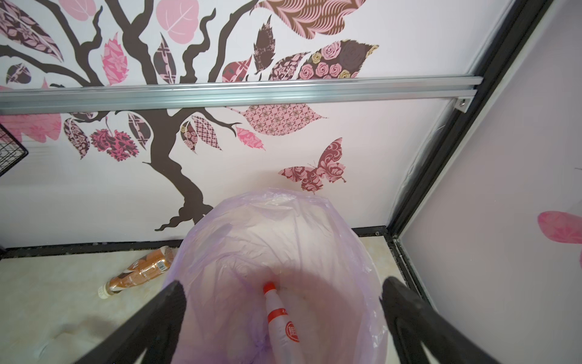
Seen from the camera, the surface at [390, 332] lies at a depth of 90 millimetres.
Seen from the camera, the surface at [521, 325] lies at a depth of 342 millimetres.
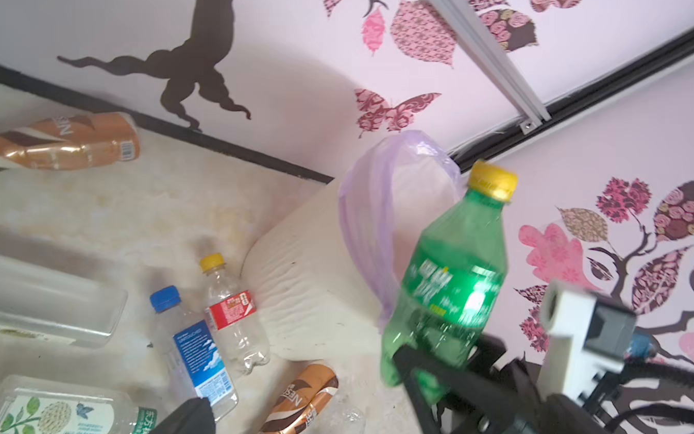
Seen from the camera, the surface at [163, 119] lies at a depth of 583 millimetres.
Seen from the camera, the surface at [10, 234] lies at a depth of 396 millimetres.
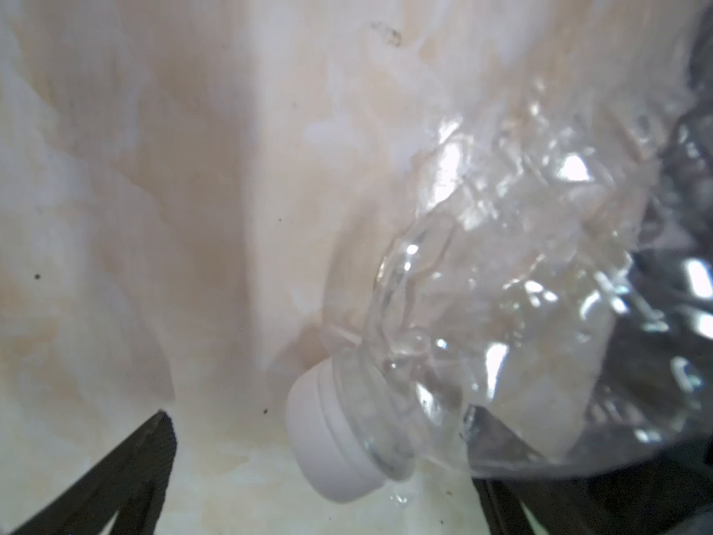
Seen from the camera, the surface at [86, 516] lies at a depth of 57 millimetres.
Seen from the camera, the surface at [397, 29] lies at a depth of 73 millimetres.
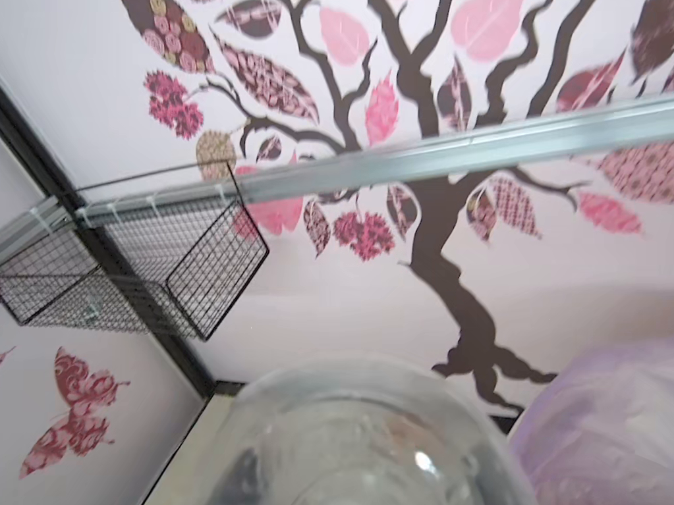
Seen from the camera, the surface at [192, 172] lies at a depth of 624 millimetres.
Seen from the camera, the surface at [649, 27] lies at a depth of 324 millimetres.
